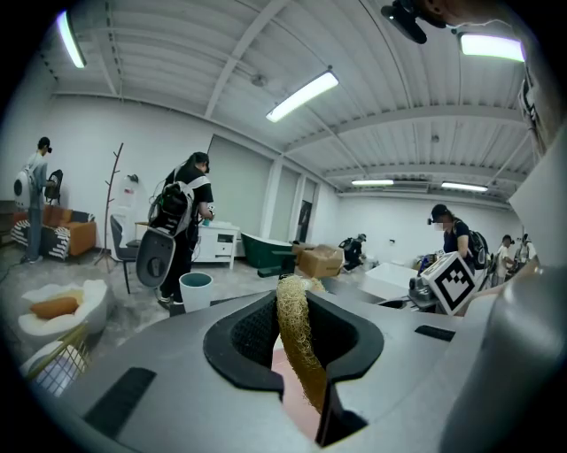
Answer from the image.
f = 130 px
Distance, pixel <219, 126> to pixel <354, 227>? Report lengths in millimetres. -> 5088 millimetres
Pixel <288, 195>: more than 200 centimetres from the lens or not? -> Yes
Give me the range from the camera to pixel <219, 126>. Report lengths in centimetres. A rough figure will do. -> 224 centimetres
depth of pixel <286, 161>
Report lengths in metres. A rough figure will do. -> 3.42 metres
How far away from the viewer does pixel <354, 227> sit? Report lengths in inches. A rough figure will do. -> 185 inches
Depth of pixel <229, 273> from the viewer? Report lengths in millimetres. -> 2087 millimetres
